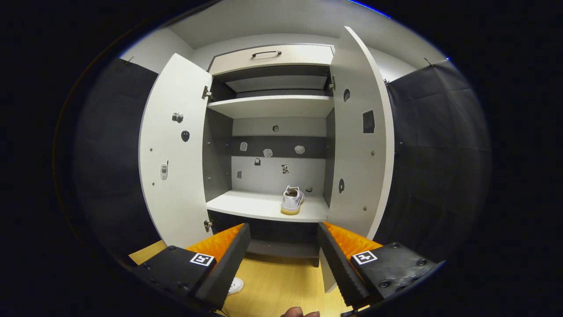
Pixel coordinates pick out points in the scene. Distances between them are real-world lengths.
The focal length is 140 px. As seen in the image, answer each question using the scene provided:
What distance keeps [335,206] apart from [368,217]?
0.185m

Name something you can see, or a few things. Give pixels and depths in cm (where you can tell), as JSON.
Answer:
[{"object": "held shoe", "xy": [236, 286]}, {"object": "cabinet", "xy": [268, 206], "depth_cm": 53.4}, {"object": "handle", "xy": [265, 53]}, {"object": "shelved shoe", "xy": [293, 200], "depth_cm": 47.1}]

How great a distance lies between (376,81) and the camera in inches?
5.60

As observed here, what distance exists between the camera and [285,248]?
473 mm

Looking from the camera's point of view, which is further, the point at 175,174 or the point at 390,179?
the point at 175,174

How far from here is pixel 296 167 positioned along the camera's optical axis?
2.327 ft

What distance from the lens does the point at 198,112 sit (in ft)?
1.324

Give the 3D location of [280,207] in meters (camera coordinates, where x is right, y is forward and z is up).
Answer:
(-0.006, 0.532, -0.203)

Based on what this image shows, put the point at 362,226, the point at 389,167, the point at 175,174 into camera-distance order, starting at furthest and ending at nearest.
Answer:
the point at 175,174, the point at 362,226, the point at 389,167

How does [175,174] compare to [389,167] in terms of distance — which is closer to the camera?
[389,167]

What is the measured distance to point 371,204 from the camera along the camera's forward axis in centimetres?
17.3

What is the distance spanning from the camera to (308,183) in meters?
0.706

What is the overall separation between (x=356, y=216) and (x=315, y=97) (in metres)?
0.411

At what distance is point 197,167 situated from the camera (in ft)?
1.443

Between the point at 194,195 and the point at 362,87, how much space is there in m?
0.581

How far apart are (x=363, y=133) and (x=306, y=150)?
486 millimetres

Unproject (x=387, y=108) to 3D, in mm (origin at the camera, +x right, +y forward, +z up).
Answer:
(147, 143, 85)

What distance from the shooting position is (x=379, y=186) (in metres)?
0.158
